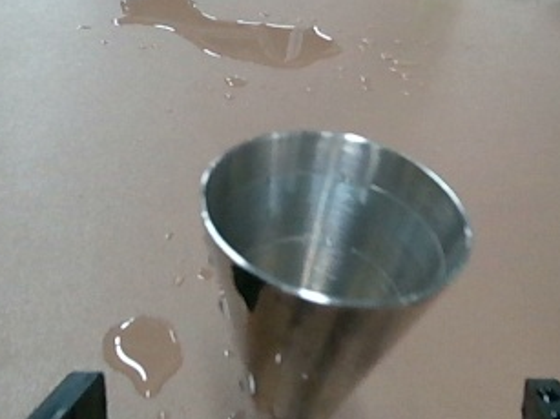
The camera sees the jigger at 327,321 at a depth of 114 millimetres.
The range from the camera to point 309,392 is 136 millimetres.
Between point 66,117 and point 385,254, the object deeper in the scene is point 66,117.
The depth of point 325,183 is 145 millimetres.
